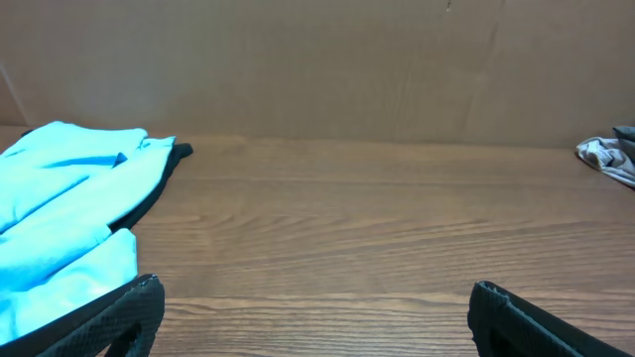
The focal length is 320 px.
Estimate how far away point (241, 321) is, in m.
0.273
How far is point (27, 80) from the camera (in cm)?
52.6
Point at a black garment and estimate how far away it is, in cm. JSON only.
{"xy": [182, 152], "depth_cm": 51.4}
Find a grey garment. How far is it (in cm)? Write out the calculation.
Location: (598, 150)
Edge pixels: (602, 172), (618, 143)
Span in the image = sqrt((618 - 602)^2 + (172 - 143)^2) = 33 px
Physical span: about 6.4 cm
Distance from the camera = focal length * physical span / span in the image = 320 * 6.4 / 33 = 62.1 cm
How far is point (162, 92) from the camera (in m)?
0.554
